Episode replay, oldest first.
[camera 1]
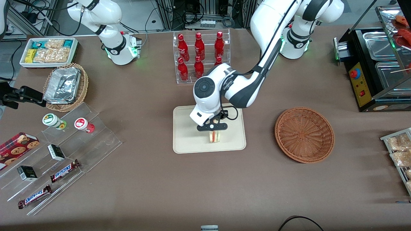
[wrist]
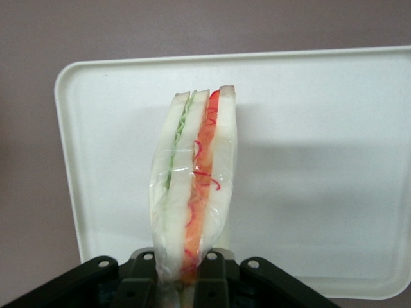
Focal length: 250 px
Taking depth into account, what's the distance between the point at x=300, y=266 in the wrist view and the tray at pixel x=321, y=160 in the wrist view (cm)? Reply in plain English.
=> Somewhere around 12.7 cm.
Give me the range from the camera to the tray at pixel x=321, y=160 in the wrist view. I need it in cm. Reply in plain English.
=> The tray at pixel x=321, y=160 in the wrist view sits about 25.9 cm away.
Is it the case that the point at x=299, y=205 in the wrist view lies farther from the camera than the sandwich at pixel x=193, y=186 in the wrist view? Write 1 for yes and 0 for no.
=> 1
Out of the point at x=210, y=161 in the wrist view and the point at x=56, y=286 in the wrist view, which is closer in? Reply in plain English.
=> Pretty sure it's the point at x=56, y=286 in the wrist view.
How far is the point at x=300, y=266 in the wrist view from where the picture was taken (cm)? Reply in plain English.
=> Maybe 28.8 cm.
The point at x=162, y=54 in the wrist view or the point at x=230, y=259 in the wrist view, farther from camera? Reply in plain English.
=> Looks like the point at x=162, y=54 in the wrist view.
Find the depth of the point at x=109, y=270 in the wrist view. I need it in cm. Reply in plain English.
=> The camera is 10.7 cm from the point at x=109, y=270 in the wrist view.
